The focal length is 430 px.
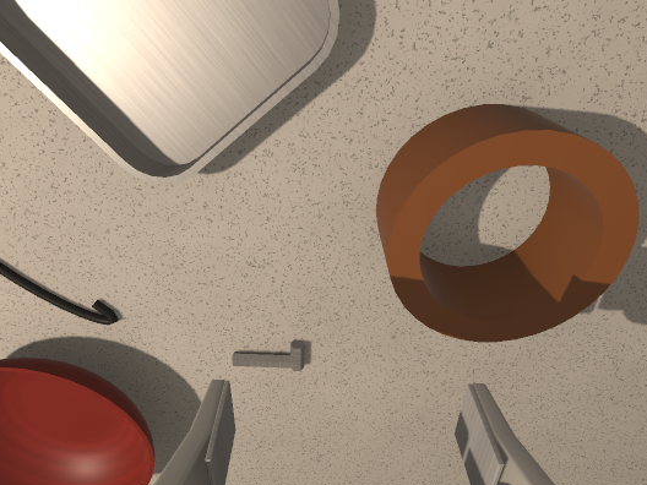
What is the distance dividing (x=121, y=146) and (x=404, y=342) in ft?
0.648

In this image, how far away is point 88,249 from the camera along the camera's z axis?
240 millimetres

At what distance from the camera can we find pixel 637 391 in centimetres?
29.4

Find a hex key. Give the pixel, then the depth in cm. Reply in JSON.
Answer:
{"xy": [273, 358], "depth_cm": 27.2}

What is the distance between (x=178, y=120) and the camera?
202 millimetres

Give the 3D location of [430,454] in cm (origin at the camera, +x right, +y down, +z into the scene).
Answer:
(8.2, 16.3, 32.8)

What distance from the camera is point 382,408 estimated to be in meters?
0.303

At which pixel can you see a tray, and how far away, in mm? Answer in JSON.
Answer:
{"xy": [152, 39], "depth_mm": 186}

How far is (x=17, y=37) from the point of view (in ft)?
0.593

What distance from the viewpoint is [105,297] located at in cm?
25.6

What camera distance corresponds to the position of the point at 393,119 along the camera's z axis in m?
0.206

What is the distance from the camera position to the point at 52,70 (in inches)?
7.38

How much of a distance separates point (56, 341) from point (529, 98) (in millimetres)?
308

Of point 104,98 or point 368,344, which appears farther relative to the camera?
point 368,344

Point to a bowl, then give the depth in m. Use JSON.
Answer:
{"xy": [42, 434], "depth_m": 0.312}

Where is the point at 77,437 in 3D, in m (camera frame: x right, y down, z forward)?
(-0.184, 0.146, 0.314)

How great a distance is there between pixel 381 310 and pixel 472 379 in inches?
3.40

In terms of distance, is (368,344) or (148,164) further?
(368,344)

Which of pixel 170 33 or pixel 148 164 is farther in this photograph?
pixel 148 164

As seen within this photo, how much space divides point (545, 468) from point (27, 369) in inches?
14.53
